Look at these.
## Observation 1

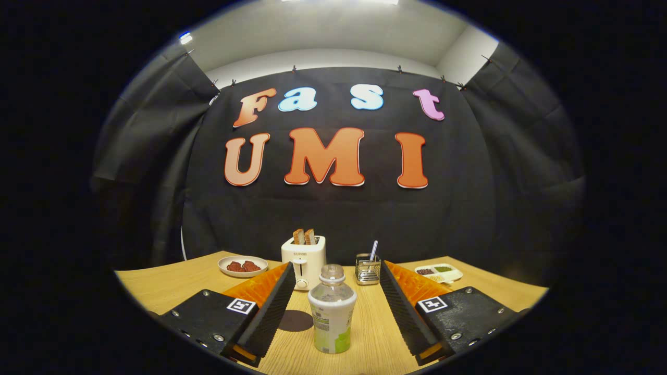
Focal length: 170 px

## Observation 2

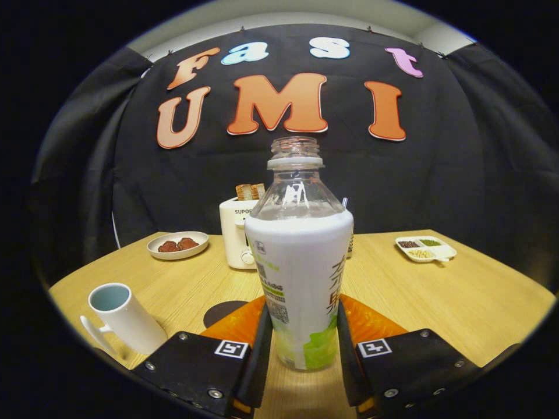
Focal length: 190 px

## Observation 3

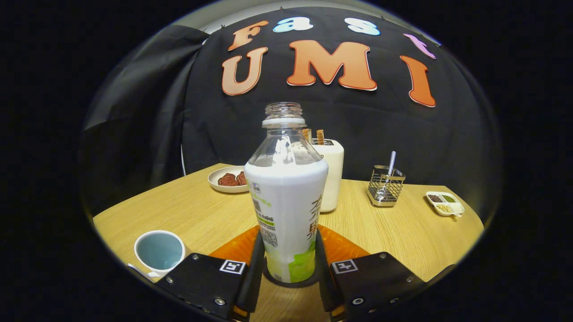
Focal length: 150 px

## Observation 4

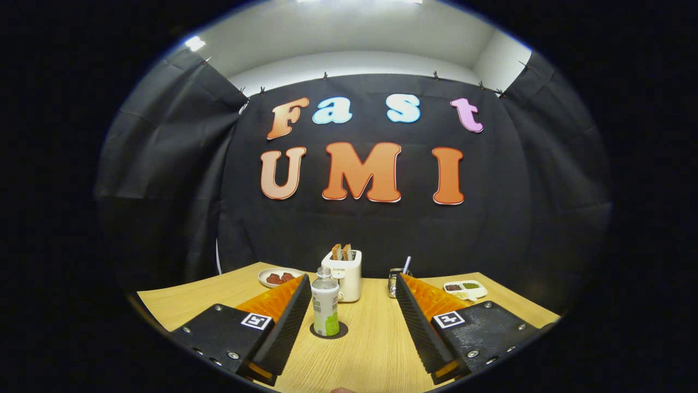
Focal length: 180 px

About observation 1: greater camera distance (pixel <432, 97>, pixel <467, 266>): pixel <432, 97>
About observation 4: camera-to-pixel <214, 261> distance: 32.7 inches
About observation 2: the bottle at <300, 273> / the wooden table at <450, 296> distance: 13.0 inches
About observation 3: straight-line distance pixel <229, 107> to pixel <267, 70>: 10.7 inches
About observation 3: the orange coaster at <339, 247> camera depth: 3.7 inches
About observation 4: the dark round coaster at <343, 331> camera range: 12.8 inches
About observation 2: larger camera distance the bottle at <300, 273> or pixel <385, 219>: pixel <385, 219>
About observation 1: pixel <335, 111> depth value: 29.6 inches
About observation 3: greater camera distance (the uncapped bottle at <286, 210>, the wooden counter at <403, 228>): the wooden counter
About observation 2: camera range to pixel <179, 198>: 27.2 inches
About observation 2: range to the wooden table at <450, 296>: 7.5 inches
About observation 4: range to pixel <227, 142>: 38.0 inches
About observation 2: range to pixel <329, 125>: 21.3 inches
